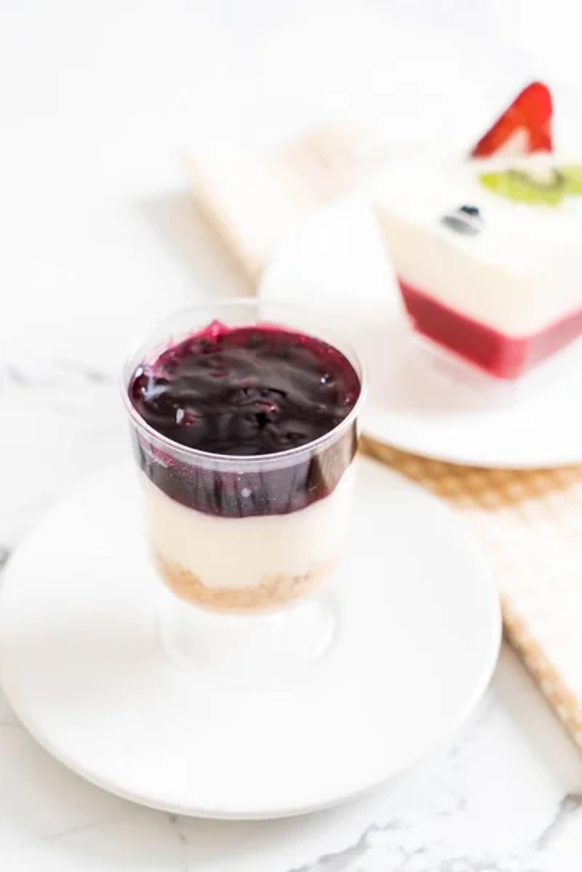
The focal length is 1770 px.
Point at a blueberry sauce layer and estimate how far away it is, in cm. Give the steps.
Location: (245, 417)
Edge pixels: (146, 420), (347, 414)
Apparent size = sqrt((347 - 146)^2 + (420 - 414)^2) = 201 px
True size ≈ 5.1 cm
Depth = focal length * true size / apparent size = 1770 * 5.1 / 201 = 44.9 cm
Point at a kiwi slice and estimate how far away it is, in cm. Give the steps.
Location: (527, 186)
Edge pixels: (480, 182), (581, 189)
Apparent size = sqrt((581 - 480)^2 + (189 - 182)^2) = 101 px
True size ≈ 3.2 cm
Depth = focal length * true size / apparent size = 1770 * 3.2 / 101 = 56.1 cm
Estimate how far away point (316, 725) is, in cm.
45.3
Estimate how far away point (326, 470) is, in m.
0.447
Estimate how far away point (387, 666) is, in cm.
46.9
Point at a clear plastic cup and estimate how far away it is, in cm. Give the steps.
Location: (245, 509)
Edge pixels: (233, 303), (248, 657)
Apparent size = sqrt((248 - 233)^2 + (657 - 303)^2) = 354 px
True size ≈ 9.1 cm
Depth = focal length * true size / apparent size = 1770 * 9.1 / 354 = 45.5 cm
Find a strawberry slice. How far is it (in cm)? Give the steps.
Location: (521, 125)
Edge pixels: (472, 156), (550, 98)
Apparent size = sqrt((550 - 472)^2 + (156 - 98)^2) = 97 px
True size ≈ 3.2 cm
Depth = focal length * true size / apparent size = 1770 * 3.2 / 97 = 58.4 cm
